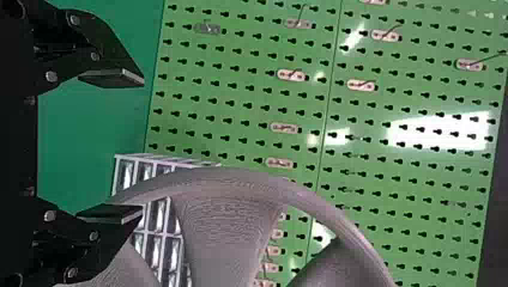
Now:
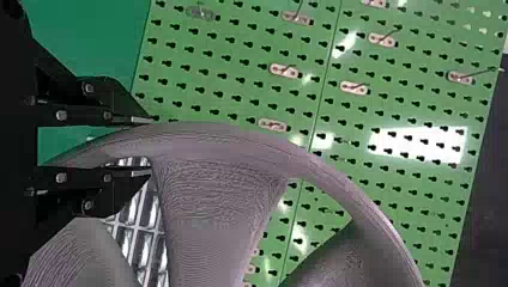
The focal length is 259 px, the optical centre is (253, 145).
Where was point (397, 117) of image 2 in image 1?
[407, 110]
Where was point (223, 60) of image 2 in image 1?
[232, 70]
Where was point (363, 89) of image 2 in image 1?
[370, 85]
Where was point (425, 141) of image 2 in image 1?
[439, 131]
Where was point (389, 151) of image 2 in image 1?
[402, 144]
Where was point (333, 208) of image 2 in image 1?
[349, 204]
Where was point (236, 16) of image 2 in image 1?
[241, 28]
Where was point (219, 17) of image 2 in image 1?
[225, 30]
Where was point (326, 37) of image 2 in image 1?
[329, 39]
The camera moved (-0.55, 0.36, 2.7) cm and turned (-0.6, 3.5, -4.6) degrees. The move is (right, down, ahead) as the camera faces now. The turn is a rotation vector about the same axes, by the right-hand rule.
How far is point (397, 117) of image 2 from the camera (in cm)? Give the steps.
Match in image 1: (407, 110)
Lens distortion: small
With the camera's turn undone = (407, 110) rotated by (0.6, -3.5, 4.6) degrees = (389, 120)
Parallax in x = 389 - 397 = -8 px, too small to triangulate
Depth ≈ 63.9 cm
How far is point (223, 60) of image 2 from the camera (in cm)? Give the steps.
Match in image 1: (232, 70)
Lens distortion: small
With the camera's turn undone = (232, 70) rotated by (0.6, -3.5, 4.6) degrees = (222, 64)
Parallax in y = 64 - 60 = 4 px, too small to triangulate
Depth ≈ 60.2 cm
